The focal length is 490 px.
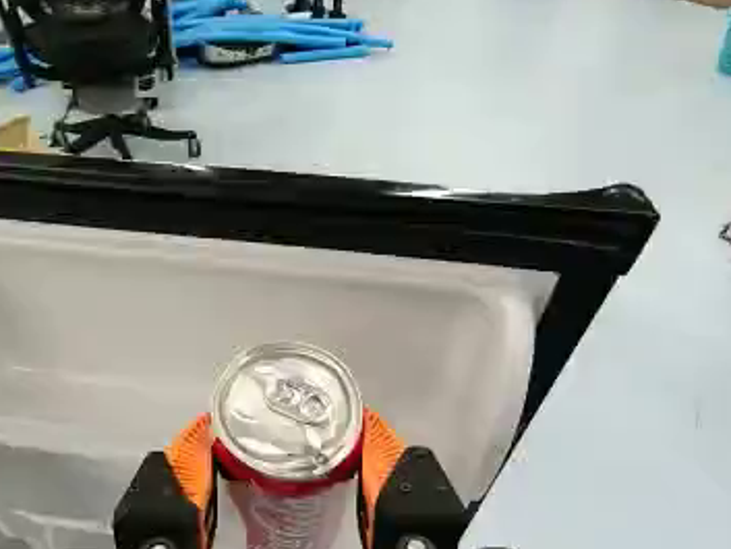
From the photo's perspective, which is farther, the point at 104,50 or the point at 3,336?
the point at 104,50

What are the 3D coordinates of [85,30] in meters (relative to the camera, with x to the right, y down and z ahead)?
(-0.946, -0.826, 1.677)

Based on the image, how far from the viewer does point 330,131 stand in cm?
248.2

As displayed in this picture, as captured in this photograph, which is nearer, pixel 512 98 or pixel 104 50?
pixel 104 50

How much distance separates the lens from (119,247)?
26.0cm

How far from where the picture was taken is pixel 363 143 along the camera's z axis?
2.40 metres

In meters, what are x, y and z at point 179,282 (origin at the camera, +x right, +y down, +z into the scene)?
(-0.110, 0.004, 0.284)

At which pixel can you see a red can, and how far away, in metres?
[290,527], 0.184 metres

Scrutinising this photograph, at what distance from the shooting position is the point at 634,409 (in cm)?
125.9

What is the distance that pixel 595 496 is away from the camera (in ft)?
3.42

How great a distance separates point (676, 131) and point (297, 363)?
324.2cm

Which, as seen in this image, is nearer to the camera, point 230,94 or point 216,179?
point 216,179

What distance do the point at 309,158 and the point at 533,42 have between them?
2650 millimetres

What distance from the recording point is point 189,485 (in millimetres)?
136

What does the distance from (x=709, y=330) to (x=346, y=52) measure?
104.23 inches

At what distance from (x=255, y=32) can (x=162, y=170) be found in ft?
10.81

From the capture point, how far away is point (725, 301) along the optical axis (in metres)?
1.71

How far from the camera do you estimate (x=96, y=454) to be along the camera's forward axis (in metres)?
0.30
